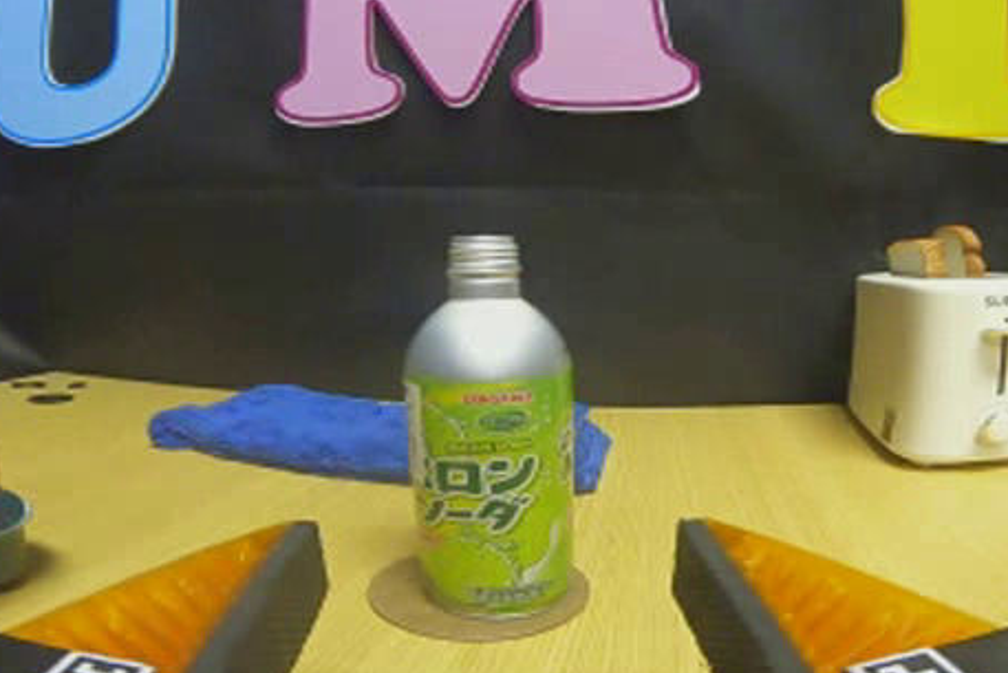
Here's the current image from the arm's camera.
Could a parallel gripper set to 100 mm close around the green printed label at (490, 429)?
Yes
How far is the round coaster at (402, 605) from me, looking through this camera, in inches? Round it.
11 in
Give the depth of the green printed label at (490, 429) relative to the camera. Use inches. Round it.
10 in
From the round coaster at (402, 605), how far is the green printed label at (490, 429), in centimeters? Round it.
12 cm
